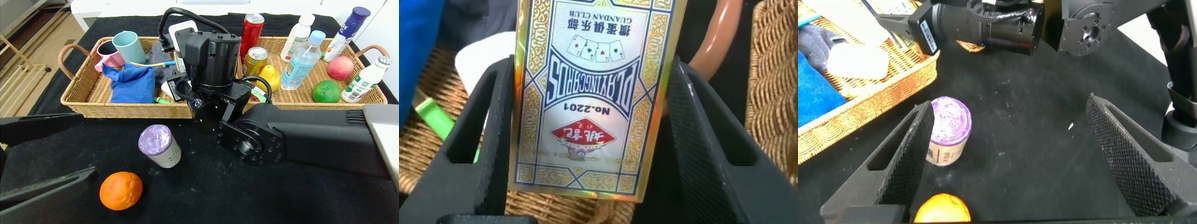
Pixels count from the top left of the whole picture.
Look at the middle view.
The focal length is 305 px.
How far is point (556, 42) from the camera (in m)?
0.12
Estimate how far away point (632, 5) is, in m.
0.12
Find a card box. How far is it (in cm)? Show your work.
Pixel: (591, 76)
Edges: (514, 70), (666, 87)
Apparent size = sqrt((666 - 514)^2 + (87 - 70)^2) = 153 px
Actual size: about 6.3 cm
Depth = focal length * actual size / apparent size = 305 * 6.3 / 153 = 12.6 cm
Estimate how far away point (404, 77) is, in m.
0.20
